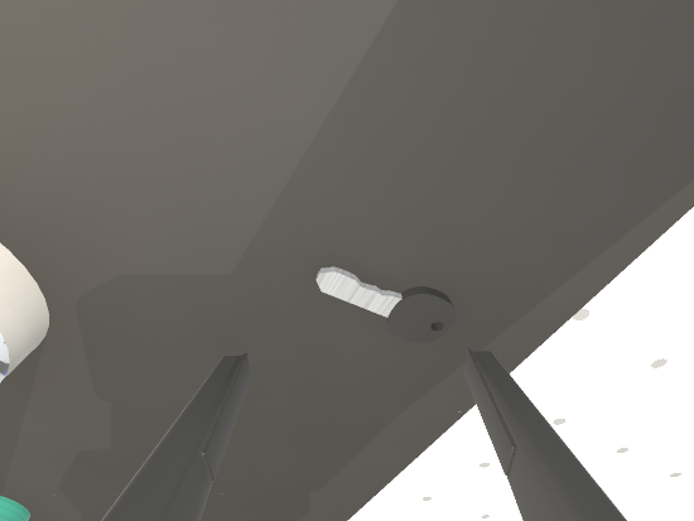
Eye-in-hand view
For point 133,366 and point 149,126, how much farther from the camera is the first? (Unit: millimetres)
roughly 46 millimetres
Guess how far the key at 399,307 is from the lens. (Unit: millimetres)
roughly 99 millimetres
Which is closer: point 131,390, point 636,234?
point 636,234
In this picture, how far from the camera is point 91,333? (Unit: millimetres)
roughly 113 millimetres
What distance separates point 32,362 from the camera? (Unit: millimetres)
roughly 121 millimetres
What's the length of the vector from point 636,234 to the key at 399,307? (Unit: millimetres)
roughly 66 millimetres
What's the camera depth reading for point 328,337? (Unit: millimetres)
roughly 112 millimetres
dist point 32,362 to point 328,337? (Unit: millimetres)
roughly 106 millimetres
